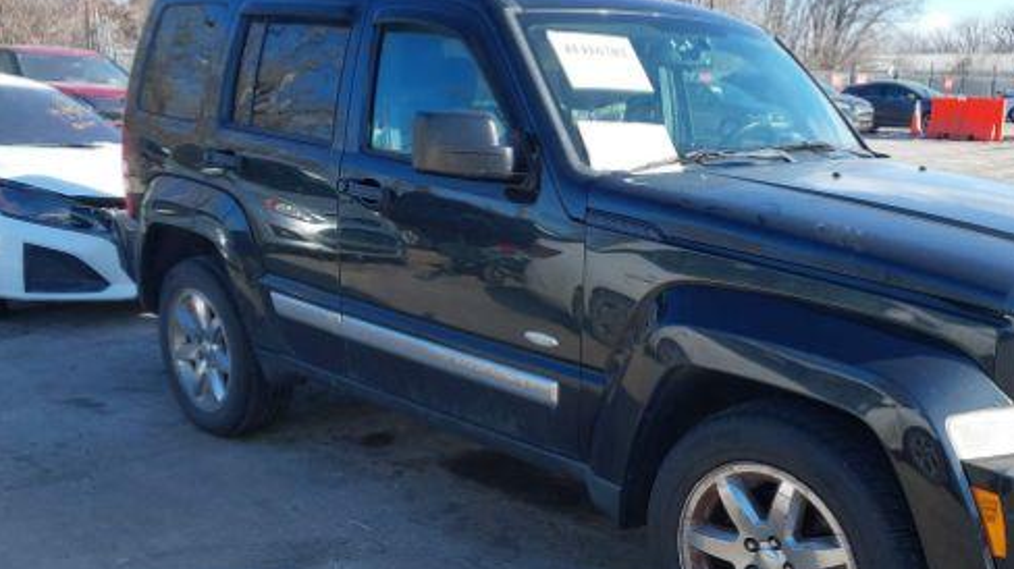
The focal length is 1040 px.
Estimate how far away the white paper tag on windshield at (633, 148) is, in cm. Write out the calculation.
Edge pixels: (583, 145), (674, 145)
Real size ≈ 29.6 cm
Size in pixels = 674 − 583 = 91 px
Distance = focal length × real size / size in pixels = 1040 × 29.6 / 91 = 338.3 cm
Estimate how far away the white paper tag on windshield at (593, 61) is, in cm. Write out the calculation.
Edge pixels: (546, 31), (652, 92)
Real size ≈ 42.0 cm
Size in pixels = √((652 − 546)² + (92 − 31)²) = 122 px
Distance = focal length × real size / size in pixels = 1040 × 42.0 / 122 = 358.0 cm
